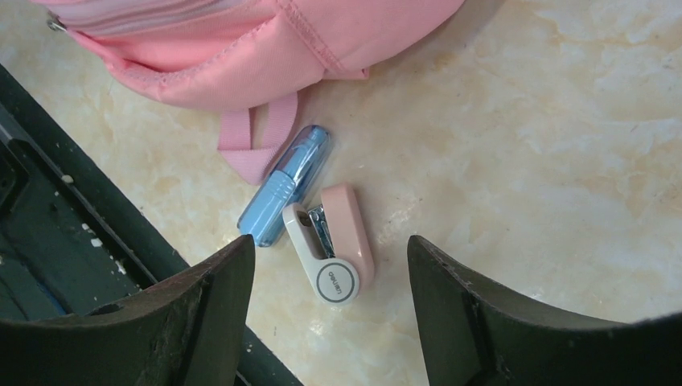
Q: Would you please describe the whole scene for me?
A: A small pink-and-white stapler and a translucent blue tube-shaped item lie close together on a beige, marbled surface. A pink fabric bag with a zip and a strap loop is at the top, and part of a dark tray or case is at the left. Two dark gripper fingers reach in from the bottom edge.
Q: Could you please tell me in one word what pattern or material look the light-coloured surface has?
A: Marble
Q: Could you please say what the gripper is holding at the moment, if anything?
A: Nothing; its fingers are open
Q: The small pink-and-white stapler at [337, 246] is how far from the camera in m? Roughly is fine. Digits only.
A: 0.19
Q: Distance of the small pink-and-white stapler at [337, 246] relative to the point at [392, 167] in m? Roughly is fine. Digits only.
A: 0.06
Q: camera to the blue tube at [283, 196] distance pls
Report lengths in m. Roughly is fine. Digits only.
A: 0.22
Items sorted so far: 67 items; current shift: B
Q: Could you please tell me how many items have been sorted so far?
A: 67 items
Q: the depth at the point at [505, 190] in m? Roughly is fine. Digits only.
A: 0.19
